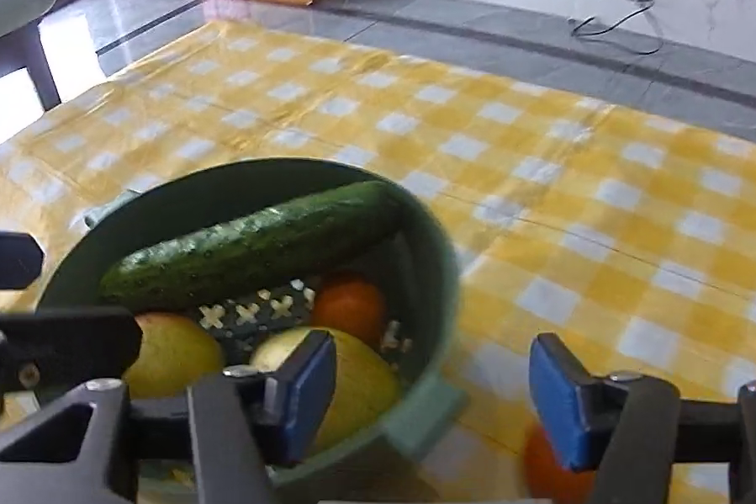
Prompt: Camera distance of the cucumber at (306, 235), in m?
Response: 0.289 metres

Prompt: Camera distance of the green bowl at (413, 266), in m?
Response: 0.313 metres

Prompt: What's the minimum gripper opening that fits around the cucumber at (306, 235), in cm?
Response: 3.5 centimetres

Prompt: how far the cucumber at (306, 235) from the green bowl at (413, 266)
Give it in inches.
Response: 2.2 inches

